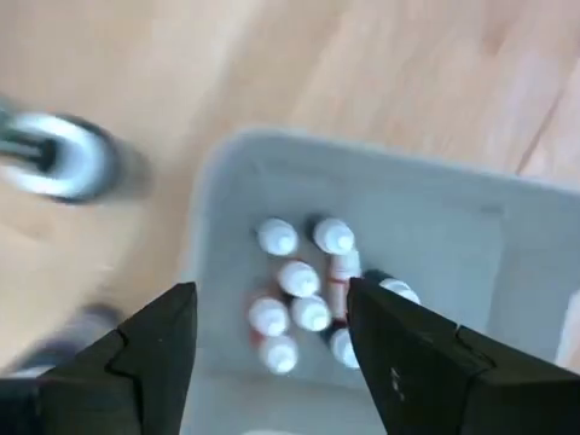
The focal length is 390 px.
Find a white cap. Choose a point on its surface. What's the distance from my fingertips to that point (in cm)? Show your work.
Where the fingertips would meet: pixel (269, 289), depth: about 11.0 cm
White cap: pixel (297, 279), depth: about 19.5 cm
Forward = object depth - fingertip depth = 19.5 - 11.0 = 8.5 cm
Right of the fingertips: about 2.2 cm
Down from the fingertips: about 1.0 cm
Straight-line distance = sqrt(forward^2 + right^2 + down^2) = sqrt(8.5^2 + 2.2^2 + 1.0^2) = 8.8 cm
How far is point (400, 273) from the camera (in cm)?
23.8
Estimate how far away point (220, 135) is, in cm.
22.7
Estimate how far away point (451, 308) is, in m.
0.241
